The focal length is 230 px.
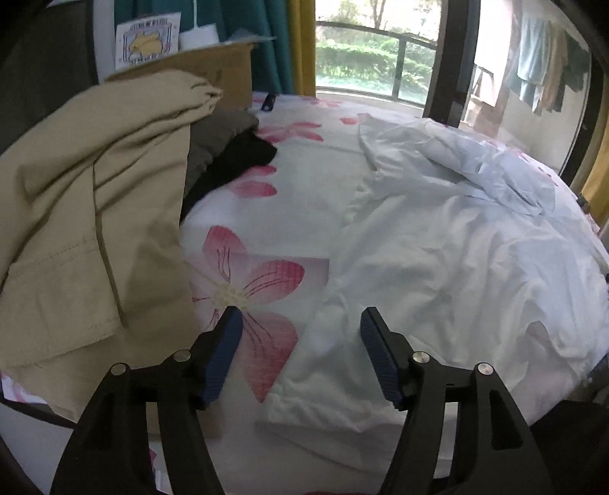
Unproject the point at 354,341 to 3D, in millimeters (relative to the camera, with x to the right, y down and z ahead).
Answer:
(29, 50, 119)

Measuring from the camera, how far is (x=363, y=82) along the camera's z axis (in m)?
1.510

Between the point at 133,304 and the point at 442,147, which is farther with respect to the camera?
the point at 442,147

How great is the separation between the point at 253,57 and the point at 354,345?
53.6 centimetres

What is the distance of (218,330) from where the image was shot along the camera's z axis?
92mm

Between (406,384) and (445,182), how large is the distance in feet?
0.859

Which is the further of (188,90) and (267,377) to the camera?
(188,90)

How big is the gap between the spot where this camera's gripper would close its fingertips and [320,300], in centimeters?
1.3

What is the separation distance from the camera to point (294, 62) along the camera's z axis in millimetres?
375

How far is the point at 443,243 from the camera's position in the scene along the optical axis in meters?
0.172

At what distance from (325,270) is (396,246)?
5.9 cm

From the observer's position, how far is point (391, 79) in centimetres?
144.3

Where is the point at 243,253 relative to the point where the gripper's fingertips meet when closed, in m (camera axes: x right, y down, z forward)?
(-0.038, -0.032, 0.025)

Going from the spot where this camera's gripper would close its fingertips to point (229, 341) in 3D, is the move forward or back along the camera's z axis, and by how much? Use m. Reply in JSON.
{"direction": "back", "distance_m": 0.034}

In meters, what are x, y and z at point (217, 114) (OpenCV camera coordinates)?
(-0.085, -0.137, 0.202)

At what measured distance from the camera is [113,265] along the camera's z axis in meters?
0.106

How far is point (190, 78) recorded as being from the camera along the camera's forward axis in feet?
0.653

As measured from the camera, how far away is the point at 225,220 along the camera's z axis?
0.176 meters

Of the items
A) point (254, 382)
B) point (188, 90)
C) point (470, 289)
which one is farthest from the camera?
point (188, 90)

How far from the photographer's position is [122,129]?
0.110 m

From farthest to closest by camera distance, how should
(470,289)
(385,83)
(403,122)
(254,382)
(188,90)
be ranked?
(385,83)
(403,122)
(188,90)
(470,289)
(254,382)

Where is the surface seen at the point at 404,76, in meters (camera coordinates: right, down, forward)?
(0.846, -1.406, 1.401)

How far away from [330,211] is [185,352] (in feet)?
0.487

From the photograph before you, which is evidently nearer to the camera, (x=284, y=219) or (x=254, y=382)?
(x=254, y=382)

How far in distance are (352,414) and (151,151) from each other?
208mm

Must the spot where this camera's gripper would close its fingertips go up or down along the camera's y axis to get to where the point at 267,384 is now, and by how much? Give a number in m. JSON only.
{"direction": "down", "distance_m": 0.032}

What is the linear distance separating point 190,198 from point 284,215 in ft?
0.267
